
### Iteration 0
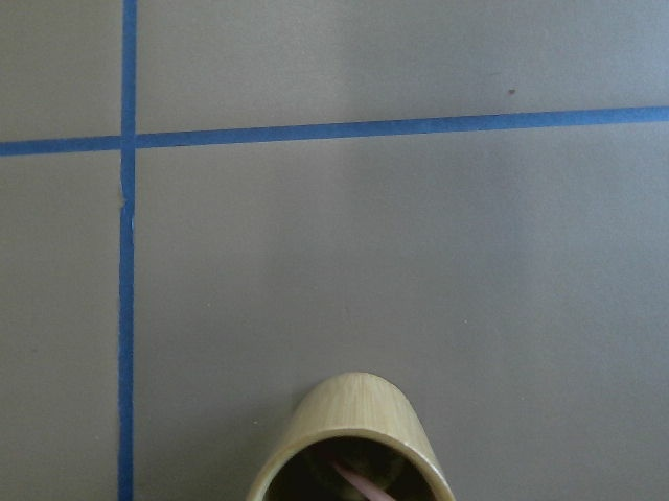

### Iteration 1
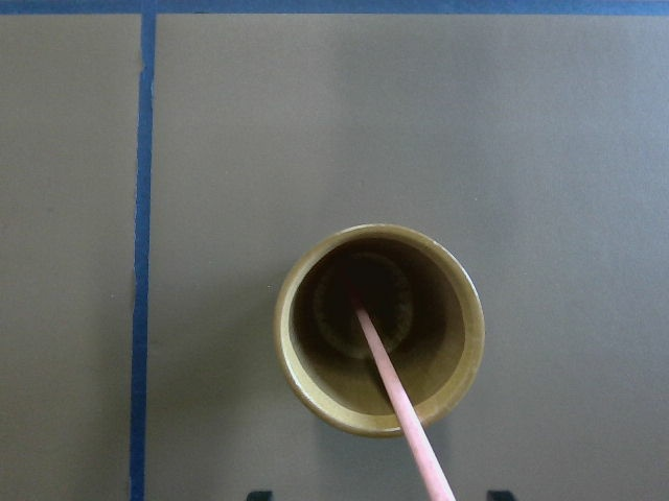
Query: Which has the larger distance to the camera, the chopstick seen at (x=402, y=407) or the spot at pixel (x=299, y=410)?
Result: spot at pixel (x=299, y=410)
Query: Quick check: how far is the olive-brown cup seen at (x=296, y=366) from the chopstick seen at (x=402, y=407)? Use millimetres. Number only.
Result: 44
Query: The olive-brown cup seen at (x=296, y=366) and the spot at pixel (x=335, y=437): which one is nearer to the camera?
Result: olive-brown cup seen at (x=296, y=366)
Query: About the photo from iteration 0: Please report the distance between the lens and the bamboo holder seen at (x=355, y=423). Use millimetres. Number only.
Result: 187
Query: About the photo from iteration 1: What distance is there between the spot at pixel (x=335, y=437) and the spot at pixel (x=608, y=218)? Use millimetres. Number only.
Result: 231
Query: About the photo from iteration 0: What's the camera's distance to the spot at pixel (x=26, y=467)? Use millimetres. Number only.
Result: 312
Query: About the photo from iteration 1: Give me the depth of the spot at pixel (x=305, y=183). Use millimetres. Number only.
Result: 321
